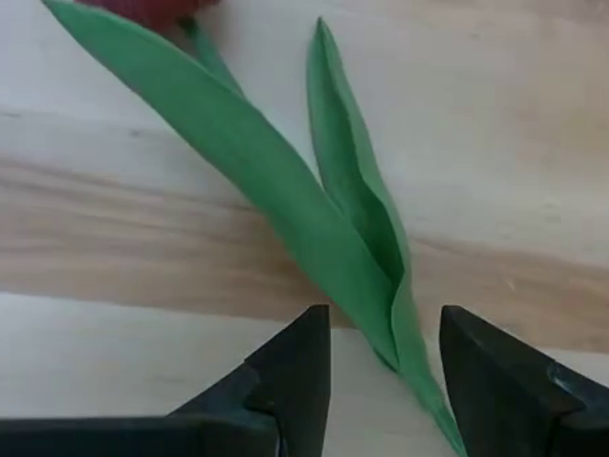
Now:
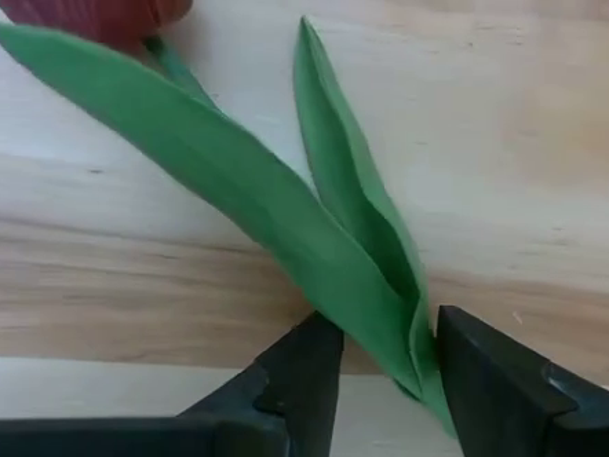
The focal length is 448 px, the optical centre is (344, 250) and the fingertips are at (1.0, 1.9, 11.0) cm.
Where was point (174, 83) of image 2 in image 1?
[200, 63]
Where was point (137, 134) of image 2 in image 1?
[164, 106]
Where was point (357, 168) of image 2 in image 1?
[356, 151]
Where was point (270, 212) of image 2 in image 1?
[275, 187]
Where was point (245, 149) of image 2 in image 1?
[257, 128]
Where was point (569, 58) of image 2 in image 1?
[563, 52]
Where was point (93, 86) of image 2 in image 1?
[130, 61]
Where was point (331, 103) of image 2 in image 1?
[337, 93]
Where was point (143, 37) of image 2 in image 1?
[180, 20]
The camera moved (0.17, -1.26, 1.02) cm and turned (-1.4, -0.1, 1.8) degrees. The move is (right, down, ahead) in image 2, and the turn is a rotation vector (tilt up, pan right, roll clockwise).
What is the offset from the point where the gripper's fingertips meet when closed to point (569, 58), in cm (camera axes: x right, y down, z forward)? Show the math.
Match in image 1: (563, 52)
Lens distortion: small
Without the rotation = (563, 52) rotated by (1.4, 0.1, -1.8) degrees = (560, 32)
Parallax in y = 32 − 58 = -26 px
Pixels from centre = 32 − 250 = -218 px
Depth = (focal length × move down − pixels from centre × move ahead) ÷ parallax = (448 × (-1.26) − (-218) × 1.02) ÷ (-26) = (-564.48 − (-222.36)) ÷ (-26) = -342.12 ÷ (-26) = 13.2 cm
Right of the camera = (x − centre x) × depth ÷ focal length = (569 − 344) × 13.2 ÷ 448 = 6.6 cm
Down from the camera = (y − centre y) × depth ÷ focal length = (58 − 250) × 13.2 ÷ 448 = -5.7 cm
From the fingertips = (right, down, depth) − fingertips = (6.6, -5.7, 13.2) − (1.0, 1.9, 11.0) = (5.6, -7.6, 2.2) cm
Would closing now pinch that exact spot? no
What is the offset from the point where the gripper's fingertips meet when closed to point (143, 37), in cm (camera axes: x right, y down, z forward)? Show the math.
Match in image 1: (180, 20)
Lens distortion: small
Without the rotation = (180, 20) rotated by (1.4, 0.1, -1.8) degrees = (171, 11)
Parallax in x = 171 − 143 = 28 px
Pixels from centre = 171 − 344 = -173 px
Depth = (focal length × move right − pixels from centre × move ahead) ÷ parallax = (448 × 0.17 − (-173) × 1.02) ÷ 28 = (76.16 − (-176.46)) ÷ 28 = 252.62 ÷ 28 = 9.0 cm
Right of the camera = (x − centre x) × depth ÷ focal length = (143 − 344) × 9.0 ÷ 448 = -4.0 cm
Down from the camera = (y − centre y) × depth ÷ focal length = (37 − 250) × 9.0 ÷ 448 = -4.3 cm
From the fingertips = (right, down, depth) − fingertips = (-4.0, -4.3, 9.0) − (1.0, 1.9, 11.0) = (-5.0, -6.2, -2.0) cm
Would closing now pinch that exact spot? no
